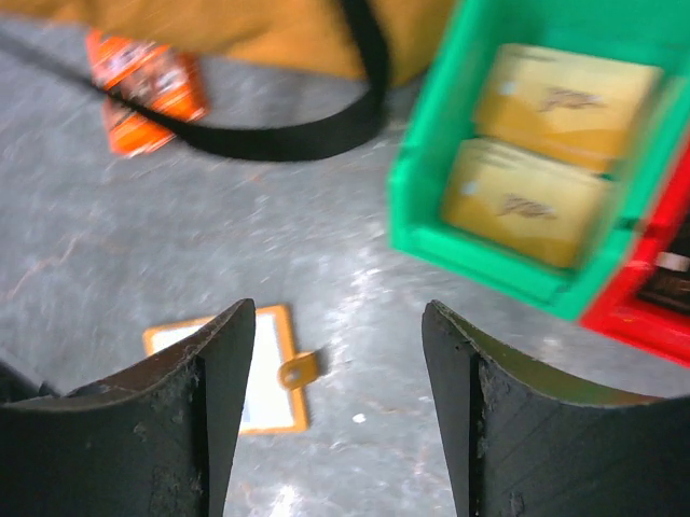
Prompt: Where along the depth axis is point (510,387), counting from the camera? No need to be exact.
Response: Close to 3 inches.

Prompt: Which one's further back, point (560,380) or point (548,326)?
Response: Point (548,326) is the farther one.

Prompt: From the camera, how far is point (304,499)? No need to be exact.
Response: It's 14 inches away.

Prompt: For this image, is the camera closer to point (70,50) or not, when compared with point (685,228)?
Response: No.

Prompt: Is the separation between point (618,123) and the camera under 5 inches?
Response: No.

